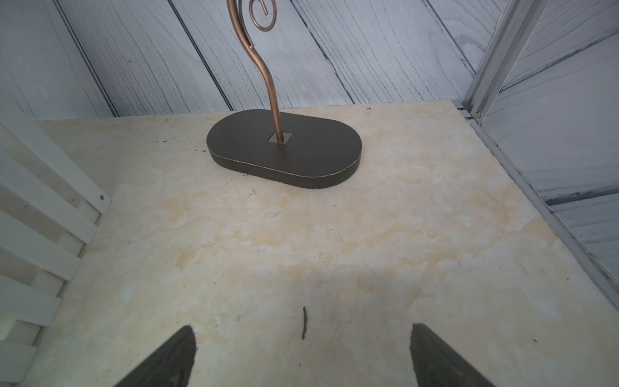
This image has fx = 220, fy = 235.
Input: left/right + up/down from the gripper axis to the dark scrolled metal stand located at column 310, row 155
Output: 0.004 m right; 0.022 m up
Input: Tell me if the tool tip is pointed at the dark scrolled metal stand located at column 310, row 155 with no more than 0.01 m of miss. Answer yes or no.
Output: no
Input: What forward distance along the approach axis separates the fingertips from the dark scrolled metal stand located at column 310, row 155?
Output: 0.189 m
